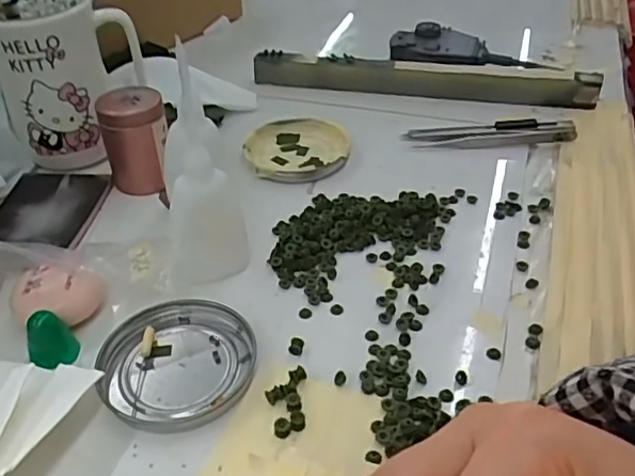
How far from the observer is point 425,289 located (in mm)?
364

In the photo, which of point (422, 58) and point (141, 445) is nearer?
point (141, 445)

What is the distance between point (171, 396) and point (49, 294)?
0.300 feet

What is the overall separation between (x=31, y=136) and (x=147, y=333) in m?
0.204

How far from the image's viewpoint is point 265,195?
43.1 cm

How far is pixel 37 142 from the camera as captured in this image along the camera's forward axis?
44.9cm

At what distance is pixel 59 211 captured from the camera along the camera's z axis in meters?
0.415

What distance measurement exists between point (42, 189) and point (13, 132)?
0.161 ft

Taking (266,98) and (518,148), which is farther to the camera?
(266,98)

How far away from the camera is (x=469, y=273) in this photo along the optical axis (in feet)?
1.222

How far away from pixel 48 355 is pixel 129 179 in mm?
161

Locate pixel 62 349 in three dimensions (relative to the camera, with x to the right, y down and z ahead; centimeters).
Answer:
(-13.2, 5.8, 32.1)

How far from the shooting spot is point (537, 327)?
1.094 feet

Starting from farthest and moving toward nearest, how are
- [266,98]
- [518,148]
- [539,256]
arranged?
[266,98]
[518,148]
[539,256]

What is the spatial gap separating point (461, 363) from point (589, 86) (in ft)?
1.017

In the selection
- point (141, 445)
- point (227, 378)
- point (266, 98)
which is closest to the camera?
point (141, 445)

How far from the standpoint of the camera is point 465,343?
0.331 meters

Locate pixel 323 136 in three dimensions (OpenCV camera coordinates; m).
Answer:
(0.005, -0.080, 0.493)

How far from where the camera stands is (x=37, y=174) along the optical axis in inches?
18.38

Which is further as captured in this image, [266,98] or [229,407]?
[266,98]

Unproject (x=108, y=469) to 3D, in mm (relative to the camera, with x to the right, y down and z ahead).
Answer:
(-94, 104, 278)

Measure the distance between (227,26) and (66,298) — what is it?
0.446m

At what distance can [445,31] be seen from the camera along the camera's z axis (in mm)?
584
